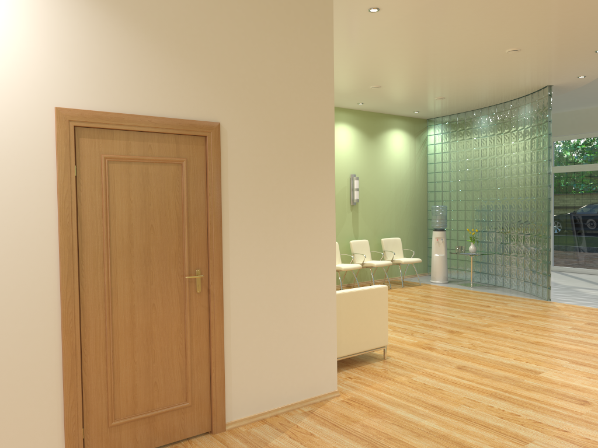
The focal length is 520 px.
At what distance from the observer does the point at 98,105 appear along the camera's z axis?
304 centimetres

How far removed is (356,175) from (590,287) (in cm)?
468

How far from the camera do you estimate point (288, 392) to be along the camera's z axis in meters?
3.92

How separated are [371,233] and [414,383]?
5.81 meters

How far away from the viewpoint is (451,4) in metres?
4.69

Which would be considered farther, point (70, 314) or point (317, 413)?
point (317, 413)

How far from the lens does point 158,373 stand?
10.8 feet

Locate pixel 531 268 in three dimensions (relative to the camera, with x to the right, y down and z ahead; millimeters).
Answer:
(3889, 737, 8654)

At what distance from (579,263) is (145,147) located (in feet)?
35.2

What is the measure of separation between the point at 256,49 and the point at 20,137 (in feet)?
5.51

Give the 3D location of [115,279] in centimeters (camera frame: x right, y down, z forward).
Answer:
(-111, 33, 313)

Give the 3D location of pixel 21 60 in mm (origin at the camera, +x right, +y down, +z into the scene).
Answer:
(-1494, -883, 2792)

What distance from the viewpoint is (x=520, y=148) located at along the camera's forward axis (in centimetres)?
892

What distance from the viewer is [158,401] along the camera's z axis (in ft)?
10.9

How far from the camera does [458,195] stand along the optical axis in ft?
34.3

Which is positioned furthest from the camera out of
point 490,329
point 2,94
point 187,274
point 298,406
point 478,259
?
point 478,259

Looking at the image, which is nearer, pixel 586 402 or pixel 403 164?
pixel 586 402

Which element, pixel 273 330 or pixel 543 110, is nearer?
pixel 273 330

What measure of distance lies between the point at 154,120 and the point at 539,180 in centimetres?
702

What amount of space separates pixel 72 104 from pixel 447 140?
8.90 metres

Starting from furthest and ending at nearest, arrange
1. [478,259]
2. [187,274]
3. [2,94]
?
[478,259], [187,274], [2,94]

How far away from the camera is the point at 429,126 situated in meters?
11.0

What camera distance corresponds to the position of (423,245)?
11.1 meters
